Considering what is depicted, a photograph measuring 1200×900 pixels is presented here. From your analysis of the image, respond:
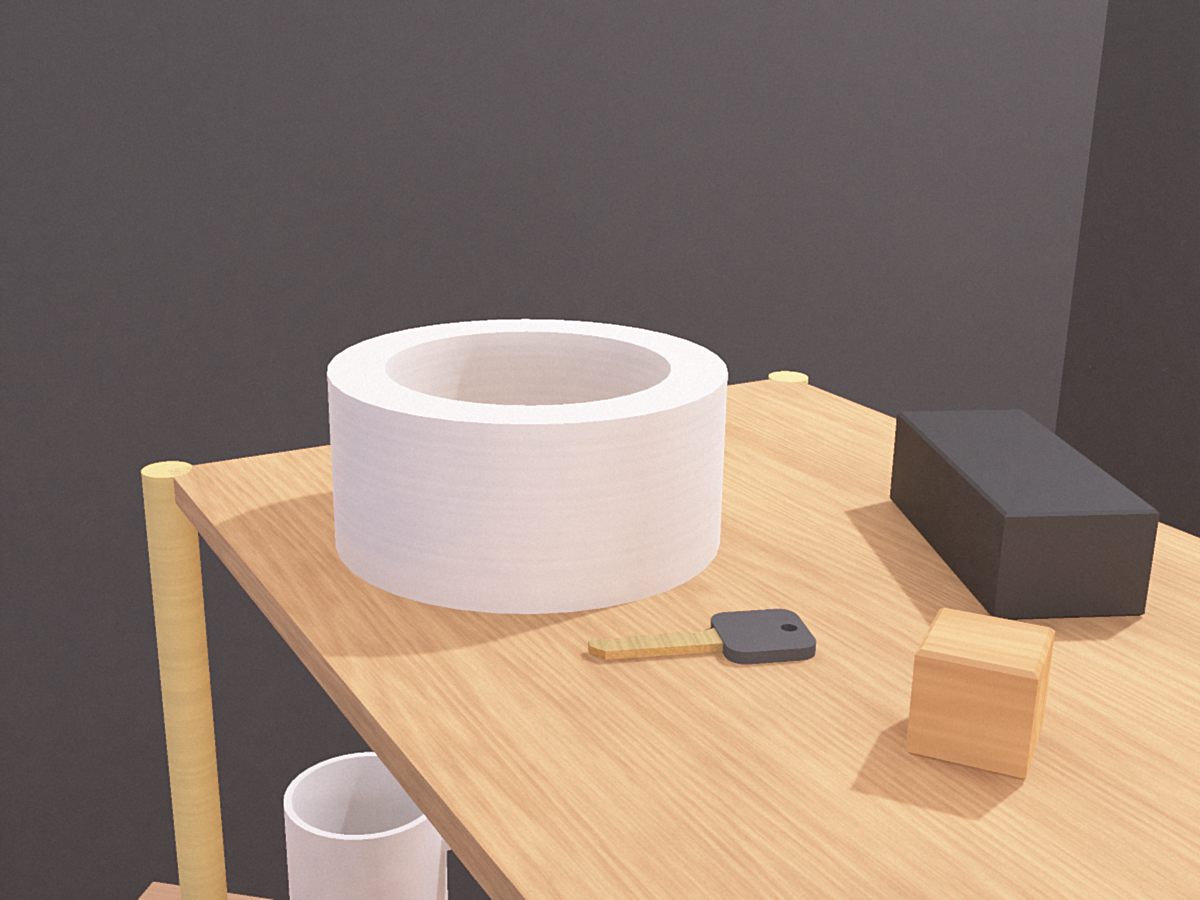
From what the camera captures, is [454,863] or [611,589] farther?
[454,863]

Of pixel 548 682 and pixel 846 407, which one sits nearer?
pixel 548 682

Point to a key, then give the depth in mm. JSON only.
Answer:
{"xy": [725, 637], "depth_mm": 321}

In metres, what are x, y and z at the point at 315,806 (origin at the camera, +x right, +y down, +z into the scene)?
(-0.123, 0.154, 0.607)

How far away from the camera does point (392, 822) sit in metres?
0.624

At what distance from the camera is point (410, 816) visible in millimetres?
619

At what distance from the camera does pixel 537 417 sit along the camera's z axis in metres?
0.329

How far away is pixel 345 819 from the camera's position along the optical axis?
620 mm

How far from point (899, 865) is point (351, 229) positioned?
2.342 ft

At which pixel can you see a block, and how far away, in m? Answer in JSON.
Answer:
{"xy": [980, 692], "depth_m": 0.268}

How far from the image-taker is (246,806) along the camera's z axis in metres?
1.024

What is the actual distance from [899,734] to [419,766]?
97 mm

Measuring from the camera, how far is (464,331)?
40.8 centimetres

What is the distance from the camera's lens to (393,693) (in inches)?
11.81

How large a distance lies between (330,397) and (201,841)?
0.191 m

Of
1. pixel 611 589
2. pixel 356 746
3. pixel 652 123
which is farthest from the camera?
pixel 356 746

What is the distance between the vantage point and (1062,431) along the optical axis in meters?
3.768

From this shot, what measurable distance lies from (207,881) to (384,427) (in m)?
0.220

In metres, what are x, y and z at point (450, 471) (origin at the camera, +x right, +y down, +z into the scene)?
(-0.035, 0.005, 0.330)
